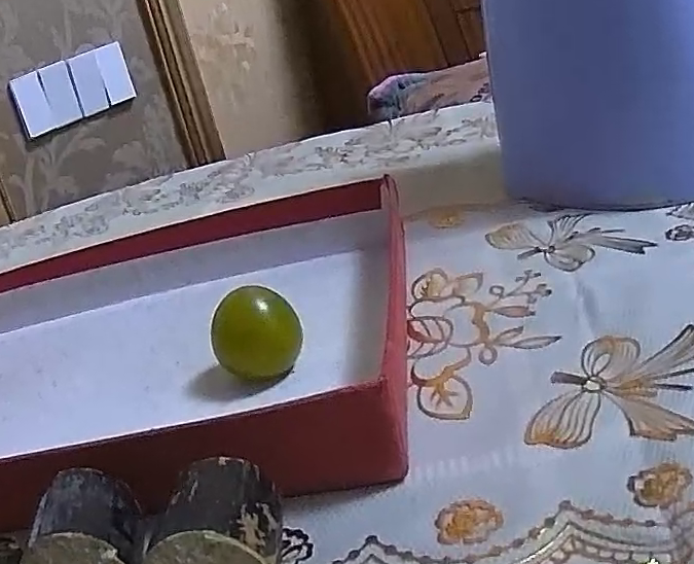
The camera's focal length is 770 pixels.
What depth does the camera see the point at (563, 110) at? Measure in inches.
14.5 inches.
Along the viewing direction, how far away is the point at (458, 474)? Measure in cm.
21.1 centimeters.
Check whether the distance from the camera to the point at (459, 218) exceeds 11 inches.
Yep.
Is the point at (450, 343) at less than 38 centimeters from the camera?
Yep.
